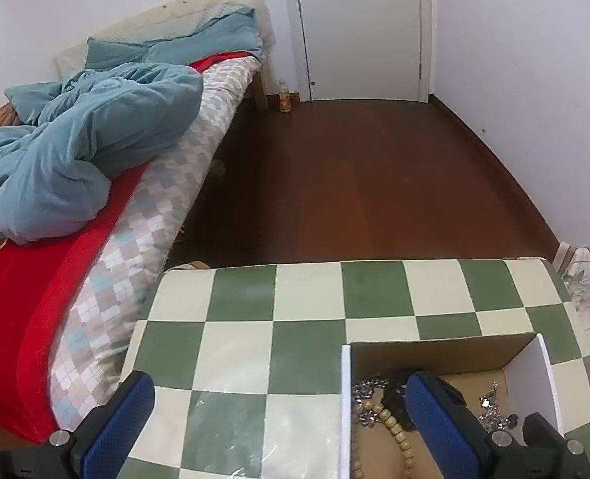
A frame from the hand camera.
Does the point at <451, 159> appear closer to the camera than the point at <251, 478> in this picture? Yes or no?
no
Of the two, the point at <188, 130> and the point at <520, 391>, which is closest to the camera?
the point at <520, 391>
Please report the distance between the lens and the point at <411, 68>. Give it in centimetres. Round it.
182 cm
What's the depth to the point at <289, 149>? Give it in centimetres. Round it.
154 cm
